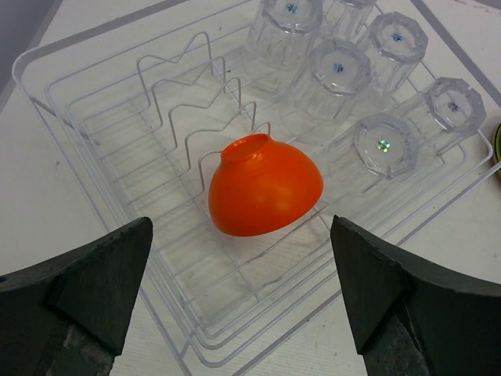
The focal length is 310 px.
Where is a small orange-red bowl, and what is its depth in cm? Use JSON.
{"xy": [267, 184], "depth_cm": 24.8}
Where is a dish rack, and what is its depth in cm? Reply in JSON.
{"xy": [139, 117], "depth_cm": 36.7}
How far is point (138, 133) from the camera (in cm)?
36.1
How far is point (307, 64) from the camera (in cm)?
29.8
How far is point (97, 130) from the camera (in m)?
0.355
